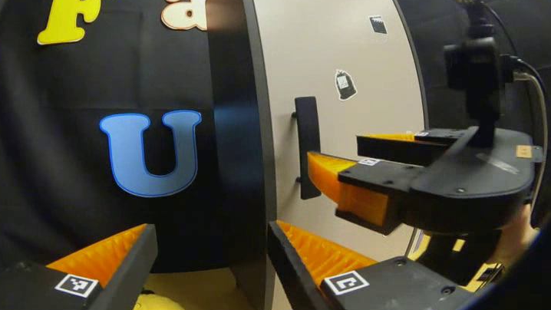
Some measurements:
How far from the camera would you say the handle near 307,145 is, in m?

The camera is 0.310 metres from the handle near 307,145.

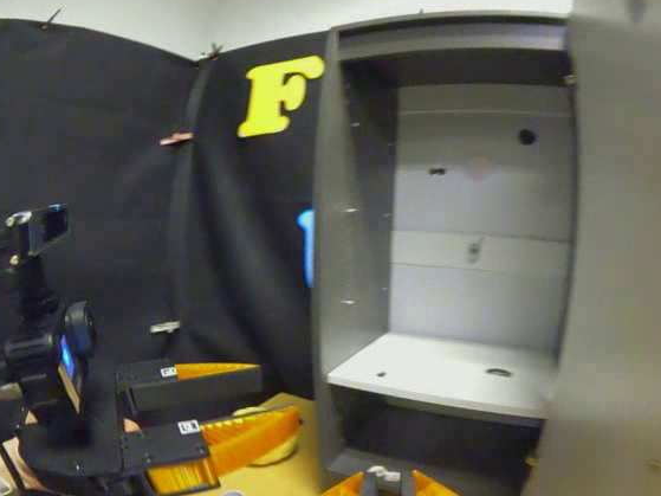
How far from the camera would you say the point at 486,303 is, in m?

The camera is 0.681 metres from the point at 486,303.

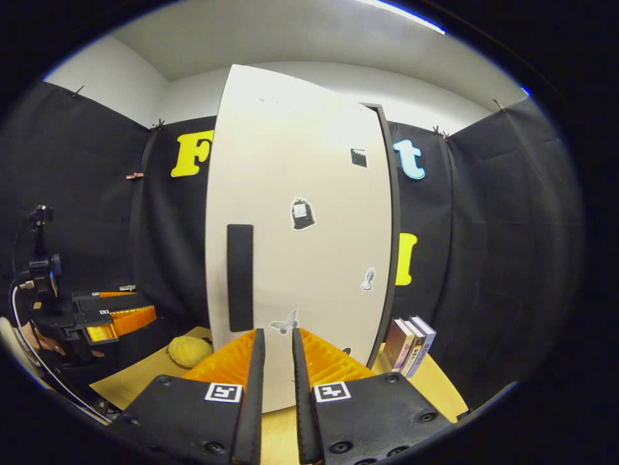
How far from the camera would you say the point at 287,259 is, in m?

The camera is 0.270 metres from the point at 287,259.

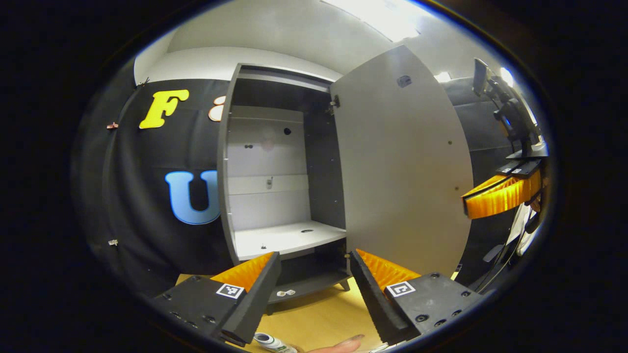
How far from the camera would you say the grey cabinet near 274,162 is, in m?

The camera is 0.666 metres from the grey cabinet near 274,162.

